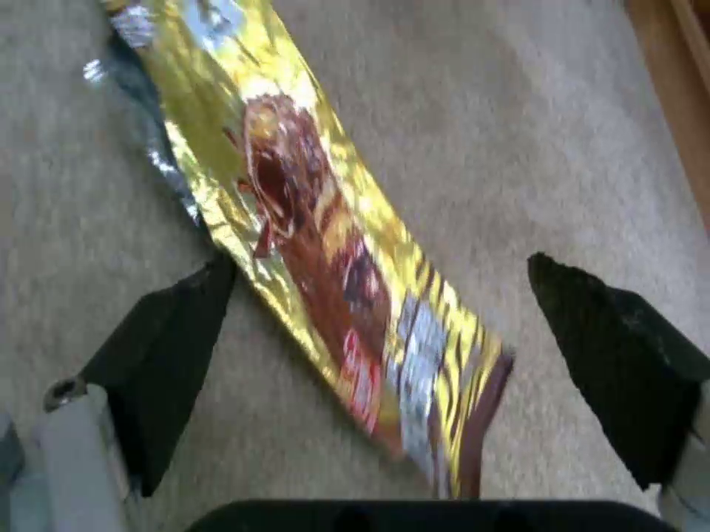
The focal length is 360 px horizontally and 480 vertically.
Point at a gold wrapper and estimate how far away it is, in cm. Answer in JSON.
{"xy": [333, 251], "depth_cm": 15.2}
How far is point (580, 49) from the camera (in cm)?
42.0
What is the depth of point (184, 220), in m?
0.134
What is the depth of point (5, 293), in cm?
10.1
